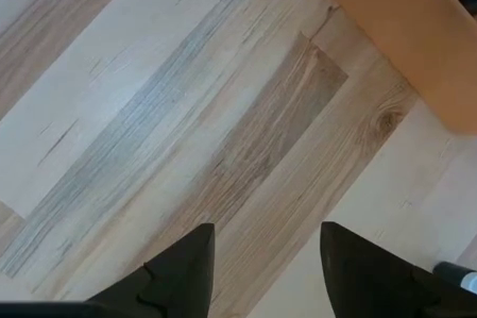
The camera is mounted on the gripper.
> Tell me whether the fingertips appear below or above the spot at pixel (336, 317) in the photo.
Above.
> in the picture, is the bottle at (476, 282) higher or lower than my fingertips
Lower.
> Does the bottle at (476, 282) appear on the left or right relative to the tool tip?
Right.
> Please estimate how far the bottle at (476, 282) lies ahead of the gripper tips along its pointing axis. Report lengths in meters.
Approximately 0.061 m.
